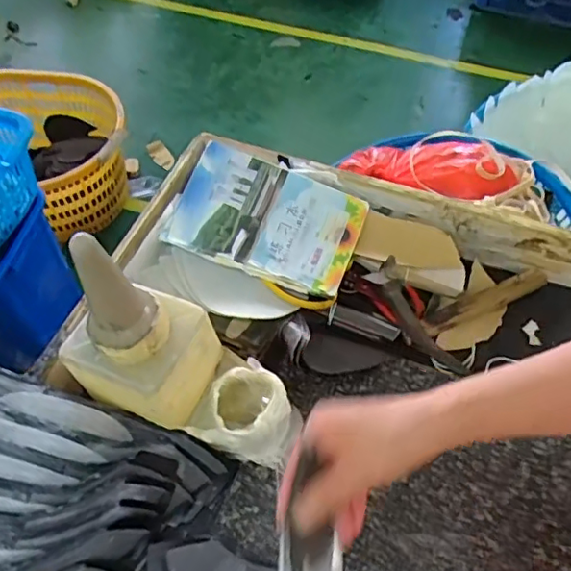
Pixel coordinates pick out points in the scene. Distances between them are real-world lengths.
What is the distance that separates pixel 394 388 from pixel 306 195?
24.5 cm

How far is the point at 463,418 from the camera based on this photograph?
392 millimetres

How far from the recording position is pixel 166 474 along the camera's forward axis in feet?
1.837

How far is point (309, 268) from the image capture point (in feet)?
2.118

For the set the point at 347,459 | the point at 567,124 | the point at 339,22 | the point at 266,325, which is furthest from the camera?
the point at 339,22

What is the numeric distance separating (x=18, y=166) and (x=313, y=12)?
137.8 centimetres

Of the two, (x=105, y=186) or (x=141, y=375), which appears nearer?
(x=141, y=375)

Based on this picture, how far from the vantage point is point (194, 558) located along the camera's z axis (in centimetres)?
51.9

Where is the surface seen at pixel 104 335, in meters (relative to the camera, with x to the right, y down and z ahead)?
(-0.157, 0.043, 0.499)

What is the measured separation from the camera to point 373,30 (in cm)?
200.8

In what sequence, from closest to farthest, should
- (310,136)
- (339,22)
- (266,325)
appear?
(266,325) → (310,136) → (339,22)

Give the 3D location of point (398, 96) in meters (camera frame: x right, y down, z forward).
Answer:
(0.342, -0.572, 1.747)

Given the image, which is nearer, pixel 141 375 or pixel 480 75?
pixel 141 375

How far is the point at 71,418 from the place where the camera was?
21.21 inches

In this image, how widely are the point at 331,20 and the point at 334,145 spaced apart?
0.523 m

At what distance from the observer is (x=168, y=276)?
2.113 ft

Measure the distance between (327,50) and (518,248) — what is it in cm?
159.5

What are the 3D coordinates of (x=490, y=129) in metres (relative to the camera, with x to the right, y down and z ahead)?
(0.431, -0.328, 1.210)

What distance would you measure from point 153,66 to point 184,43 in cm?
13.6

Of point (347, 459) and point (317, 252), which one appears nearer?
point (347, 459)

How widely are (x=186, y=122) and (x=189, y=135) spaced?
6.7cm

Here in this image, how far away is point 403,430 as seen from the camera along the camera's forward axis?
39.7 centimetres

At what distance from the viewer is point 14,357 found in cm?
131.5
